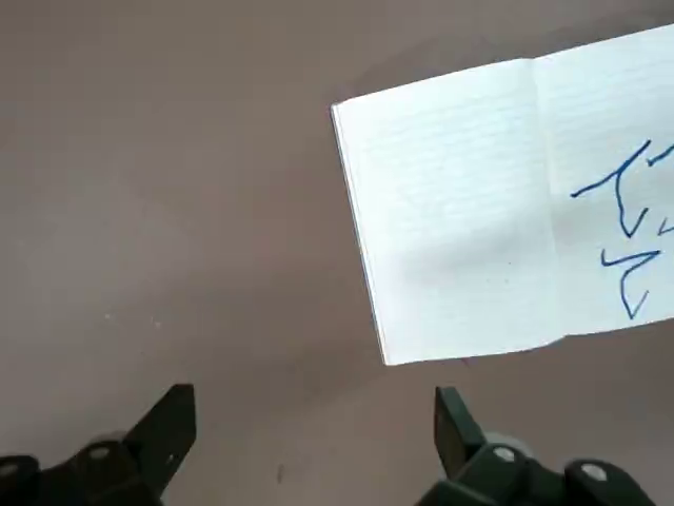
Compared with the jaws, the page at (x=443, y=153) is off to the right.
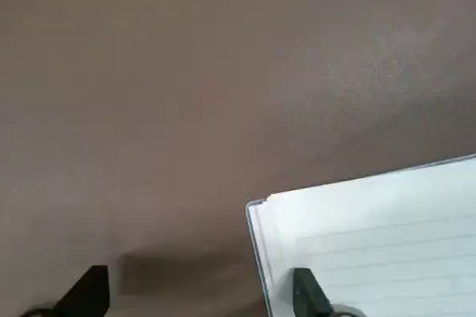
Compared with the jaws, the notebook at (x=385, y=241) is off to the right.
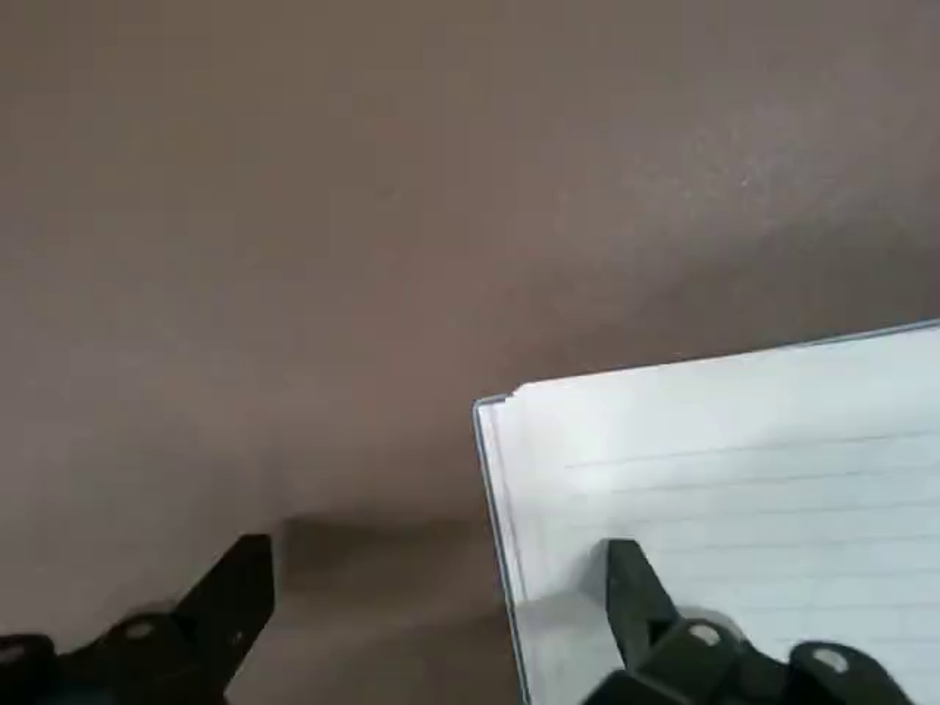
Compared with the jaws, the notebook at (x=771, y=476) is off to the right.
